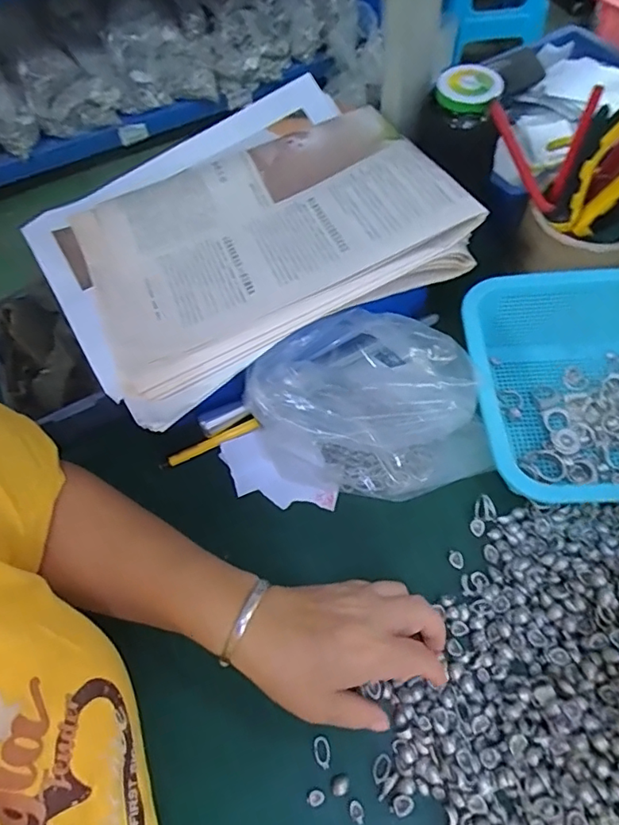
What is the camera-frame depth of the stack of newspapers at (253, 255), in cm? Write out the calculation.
Opposite edges: (76, 338), (427, 155)
Real size across the view ≈ 32.6 cm
Size in the image = √((427 - 76)² + (338 - 155)²) = 396 px
Focal length ≈ 530 px
Distance = focal length × real size / size in the image = 530 × 32.6 / 396 = 43.6 cm
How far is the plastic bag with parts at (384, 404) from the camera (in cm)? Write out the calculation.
Opposite edges: (244, 398), (477, 398)
Real size across the view ≈ 19.0 cm
Size in the image = 477 - 244 = 233 px
Distance = focal length × real size / size in the image = 530 × 19.0 / 233 = 43.2 cm
